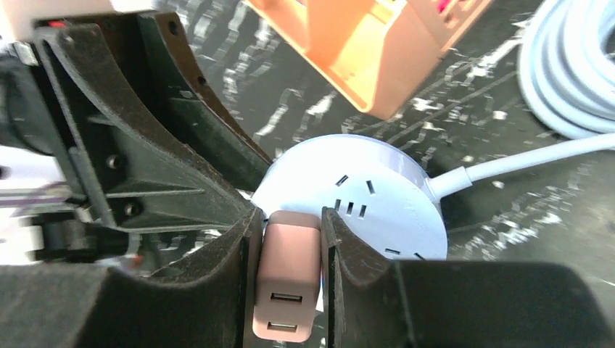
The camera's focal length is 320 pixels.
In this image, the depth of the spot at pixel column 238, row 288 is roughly 100 mm.
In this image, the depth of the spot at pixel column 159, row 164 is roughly 156 mm.
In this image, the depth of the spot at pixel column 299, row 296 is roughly 124 mm.
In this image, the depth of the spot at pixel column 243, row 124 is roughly 380 mm.
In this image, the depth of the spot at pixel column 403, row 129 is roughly 260 mm.
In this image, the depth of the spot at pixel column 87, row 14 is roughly 144 mm.
